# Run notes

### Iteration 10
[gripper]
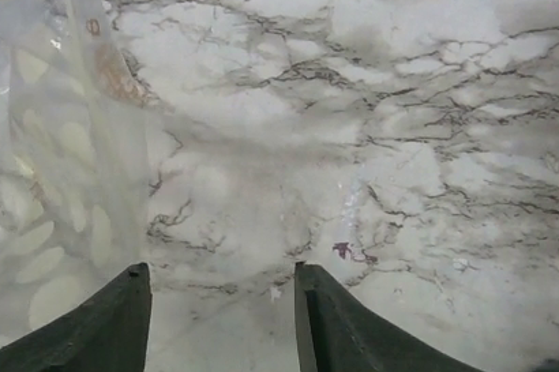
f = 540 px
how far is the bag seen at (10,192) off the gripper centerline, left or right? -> 6.3 inches to the left

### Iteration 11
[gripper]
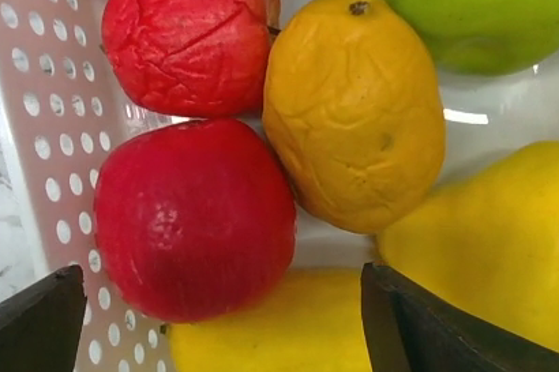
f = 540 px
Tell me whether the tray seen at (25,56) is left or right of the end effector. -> left

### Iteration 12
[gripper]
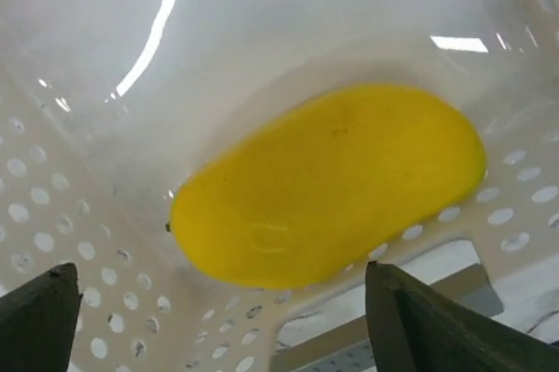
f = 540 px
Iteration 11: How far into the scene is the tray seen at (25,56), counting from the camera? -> 7.1 inches
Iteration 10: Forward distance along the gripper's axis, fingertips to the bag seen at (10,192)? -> 6.7 inches
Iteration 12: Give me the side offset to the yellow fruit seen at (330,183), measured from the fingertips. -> 1.4 inches to the right
